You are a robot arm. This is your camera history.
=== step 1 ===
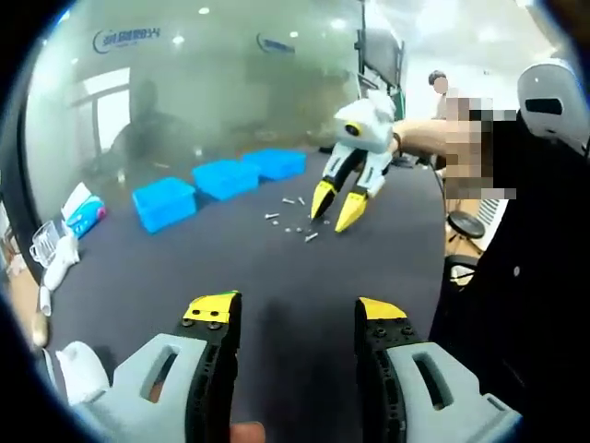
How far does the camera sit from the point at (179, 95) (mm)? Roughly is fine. Approximately 444 mm.
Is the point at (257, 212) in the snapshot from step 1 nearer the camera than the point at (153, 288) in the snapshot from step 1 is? Nope.
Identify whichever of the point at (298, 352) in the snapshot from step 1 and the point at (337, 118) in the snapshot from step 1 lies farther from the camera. The point at (337, 118) in the snapshot from step 1.
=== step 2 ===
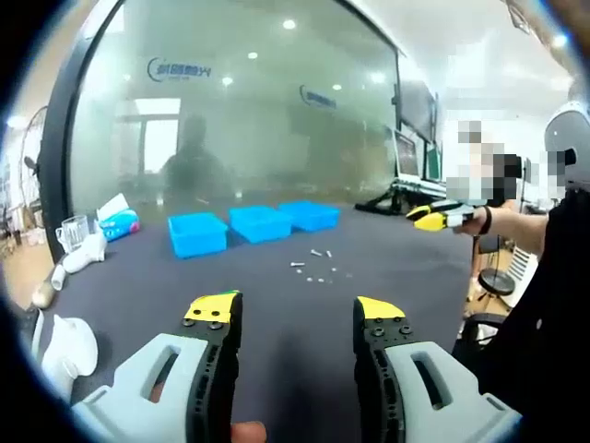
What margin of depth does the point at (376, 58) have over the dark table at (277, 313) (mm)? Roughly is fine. Approximately 800 mm.
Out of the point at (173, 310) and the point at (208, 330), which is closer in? The point at (208, 330).
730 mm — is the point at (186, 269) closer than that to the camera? Yep.
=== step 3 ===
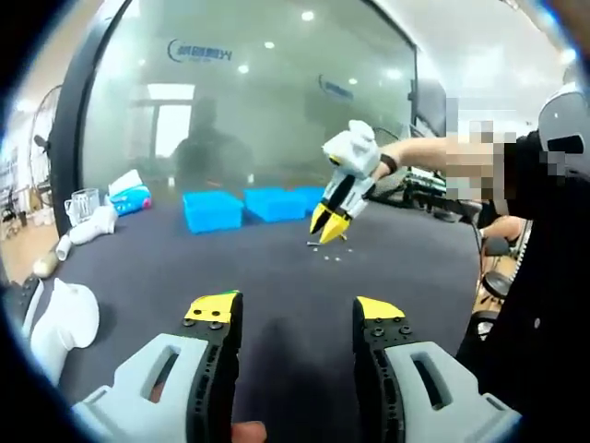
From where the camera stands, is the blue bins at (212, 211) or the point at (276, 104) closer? The blue bins at (212, 211).
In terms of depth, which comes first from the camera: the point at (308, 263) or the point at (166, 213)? The point at (308, 263).
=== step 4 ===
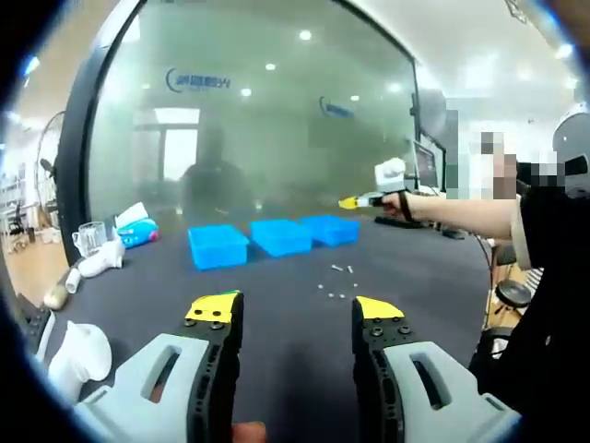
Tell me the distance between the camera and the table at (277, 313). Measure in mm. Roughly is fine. Approximately 238 mm.
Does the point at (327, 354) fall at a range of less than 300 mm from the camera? Yep.
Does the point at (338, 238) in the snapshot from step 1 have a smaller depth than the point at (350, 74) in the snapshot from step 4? Yep.
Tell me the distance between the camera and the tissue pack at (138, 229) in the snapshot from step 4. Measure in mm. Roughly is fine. Approximately 397 mm.
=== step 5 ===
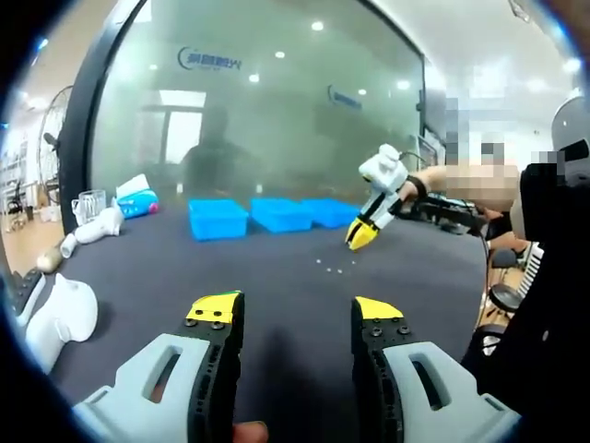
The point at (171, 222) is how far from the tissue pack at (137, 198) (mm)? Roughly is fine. Approximately 139 mm.
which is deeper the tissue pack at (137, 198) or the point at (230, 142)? The point at (230, 142).
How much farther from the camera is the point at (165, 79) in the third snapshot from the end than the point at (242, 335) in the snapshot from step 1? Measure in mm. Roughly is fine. 249 mm.
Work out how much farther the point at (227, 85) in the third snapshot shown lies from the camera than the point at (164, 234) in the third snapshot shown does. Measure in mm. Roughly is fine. Approximately 218 mm.
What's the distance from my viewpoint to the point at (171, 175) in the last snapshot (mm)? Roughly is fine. Approximately 522 mm.
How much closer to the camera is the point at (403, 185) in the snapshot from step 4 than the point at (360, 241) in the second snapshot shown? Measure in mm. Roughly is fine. 65 mm.
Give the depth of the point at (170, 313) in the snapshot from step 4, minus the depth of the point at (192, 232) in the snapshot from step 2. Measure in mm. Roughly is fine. -131 mm.
